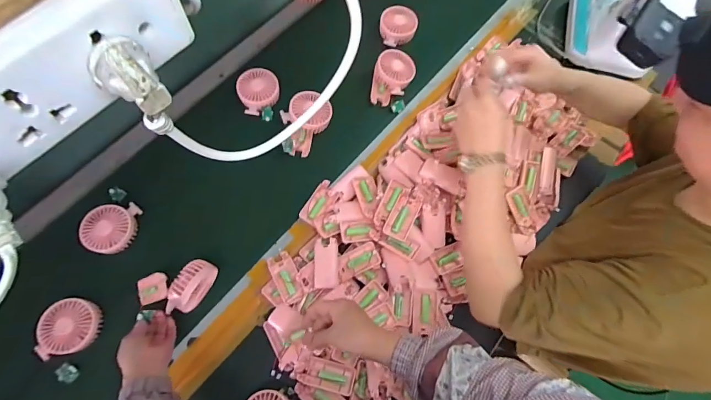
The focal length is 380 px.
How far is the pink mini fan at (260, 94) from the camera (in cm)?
83.3
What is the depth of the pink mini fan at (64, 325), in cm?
63.6
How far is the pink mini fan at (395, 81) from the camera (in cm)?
85.2
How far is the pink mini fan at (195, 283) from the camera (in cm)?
65.3
